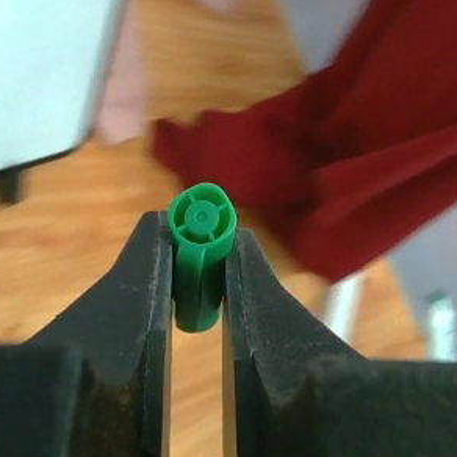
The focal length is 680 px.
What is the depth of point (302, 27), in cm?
89.4
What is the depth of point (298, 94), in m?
0.802
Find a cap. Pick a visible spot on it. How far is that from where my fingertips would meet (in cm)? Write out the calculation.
Where the fingertips would meet: pixel (201, 240), depth: about 14.9 cm
Cap: pixel (202, 224), depth: about 11.8 cm
Forward = object depth - fingertip depth = 11.8 - 14.9 = -3.1 cm
Right of the fingertips: about 0.0 cm
Down from the fingertips: about -0.6 cm
Total distance = sqrt(forward^2 + right^2 + down^2) = sqrt((-3.1)^2 + 0.0^2 + (-0.6)^2) = 3.2 cm
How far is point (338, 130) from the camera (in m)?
0.677
